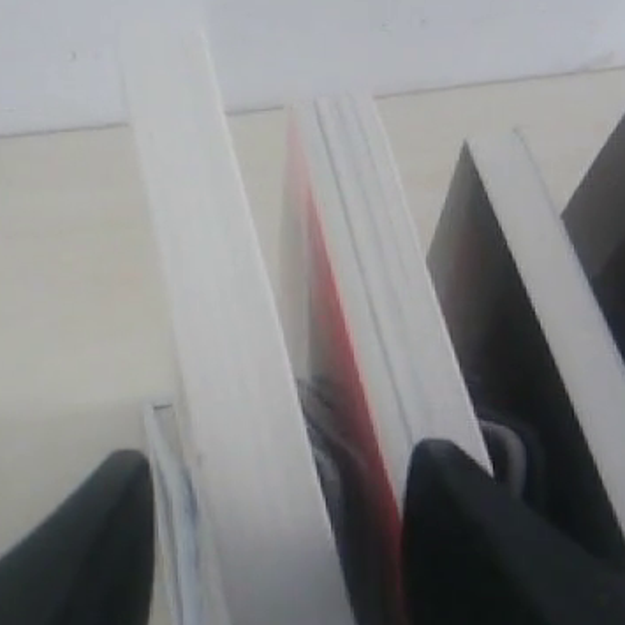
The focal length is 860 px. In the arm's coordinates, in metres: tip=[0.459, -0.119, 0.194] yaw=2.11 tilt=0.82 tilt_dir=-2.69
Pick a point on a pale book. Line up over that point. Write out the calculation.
Pale book: at (233, 465)
Where the gripper would land: (287, 558)
Offset right in the image ≈ -0.008 m
Offset up in the image ≈ 0.014 m
Image right, in the arm's axes = (cos(yaw), sin(yaw)) = (cos(2.11), sin(2.11)) = (-0.513, 0.858)
Image up, in the arm's axes = (-sin(yaw), cos(yaw)) = (-0.858, -0.513)
Move = offset right × image right + offset up × image up = -0.008 × (-0.513, 0.858) + 0.014 × (-0.858, -0.513) = (-0.008, -0.014) m
Goal = tip + move = (0.459, -0.119) + (-0.008, -0.014) = (0.451, -0.133) m
Length of the move = √((-0.008)² + (-0.014)²) = 0.016 m
Already lined up (within 0.02 m)? 0.016 < 0.02, so yes
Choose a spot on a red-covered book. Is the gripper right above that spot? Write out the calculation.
Red-covered book: at (345, 393)
Where the gripper would land: (287, 558)
Offset right in the image ≈ 0.012 m
Offset up in the image ≈ 0.030 m
Image right, in the arm's axes = (cos(yaw), sin(yaw)) = (cos(2.11), sin(2.11)) = (-0.513, 0.858)
Image up, in the arm's axes = (-sin(yaw), cos(yaw)) = (-0.858, -0.513)
Move = offset right × image right + offset up × image up = 0.012 × (-0.513, 0.858) + 0.030 × (-0.858, -0.513) = (-0.032, -0.005) m
Goal = tip + move = (0.459, -0.119) + (-0.032, -0.005) = (0.427, -0.124) m
Length of the move = √((-0.032)² + (-0.005)²) = 0.032 m
Lined up (within 0.02 m)? 0.032 ≥ 0.02, so no
